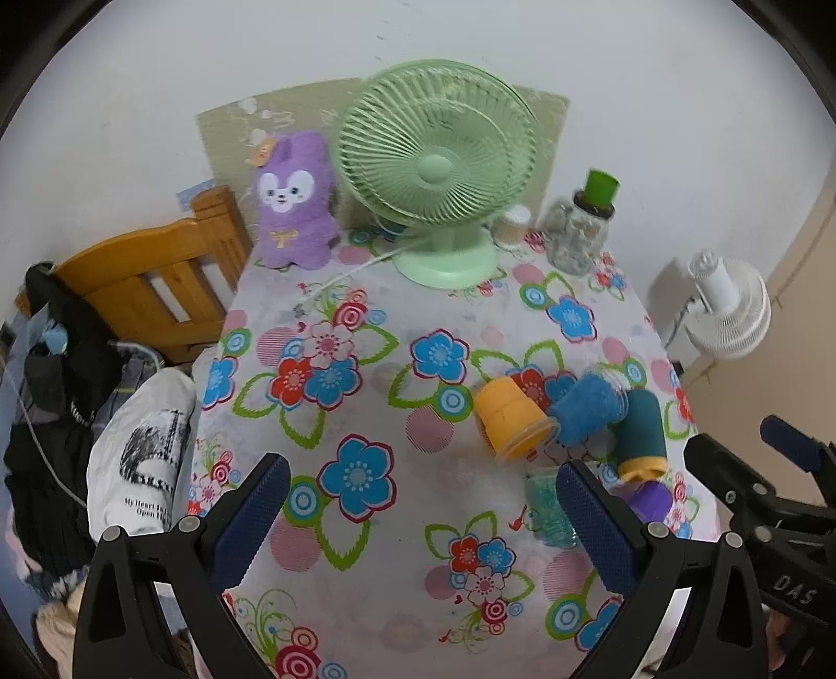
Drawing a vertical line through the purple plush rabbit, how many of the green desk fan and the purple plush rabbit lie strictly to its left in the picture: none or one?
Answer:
None
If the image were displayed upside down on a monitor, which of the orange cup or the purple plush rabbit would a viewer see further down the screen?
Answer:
The purple plush rabbit
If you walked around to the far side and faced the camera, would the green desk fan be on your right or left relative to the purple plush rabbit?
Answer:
Left
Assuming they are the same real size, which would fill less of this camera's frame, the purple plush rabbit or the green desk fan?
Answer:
The purple plush rabbit
